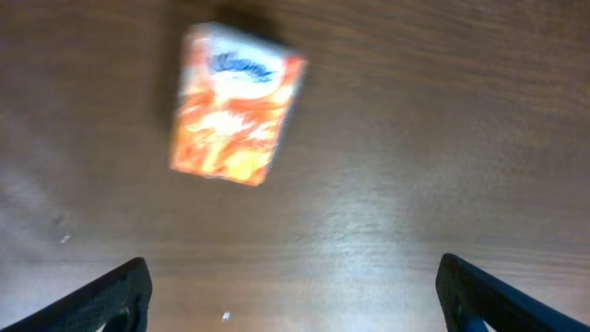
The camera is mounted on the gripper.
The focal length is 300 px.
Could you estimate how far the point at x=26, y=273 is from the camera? About 21.1 cm
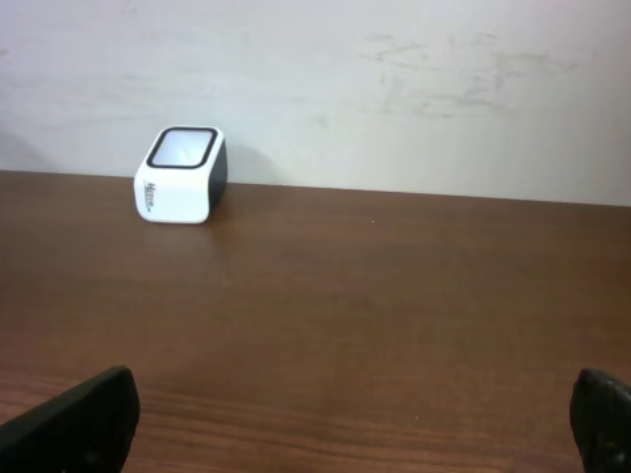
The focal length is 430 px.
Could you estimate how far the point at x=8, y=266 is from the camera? About 46.4 cm
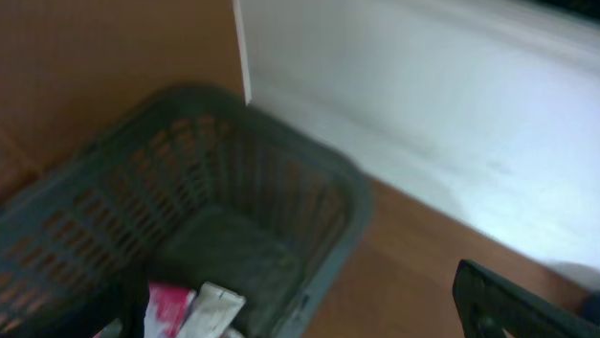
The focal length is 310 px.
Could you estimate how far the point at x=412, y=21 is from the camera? About 44.5 cm
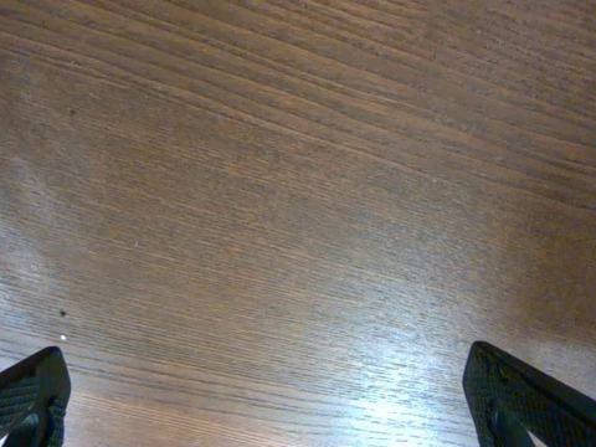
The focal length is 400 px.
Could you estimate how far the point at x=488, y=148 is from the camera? About 18.3 cm
